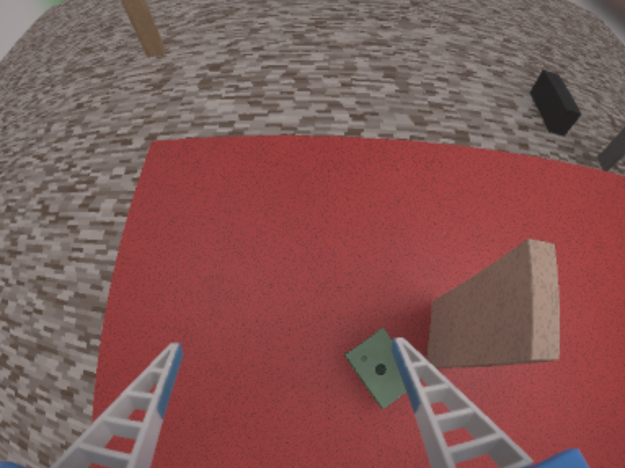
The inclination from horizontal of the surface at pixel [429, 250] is 0°.
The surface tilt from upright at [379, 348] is 90°.
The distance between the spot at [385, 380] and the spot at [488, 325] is 13.7 cm.
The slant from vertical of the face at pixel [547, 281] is 90°.
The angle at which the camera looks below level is 67°.
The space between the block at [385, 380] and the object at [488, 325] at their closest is 1.9 cm.
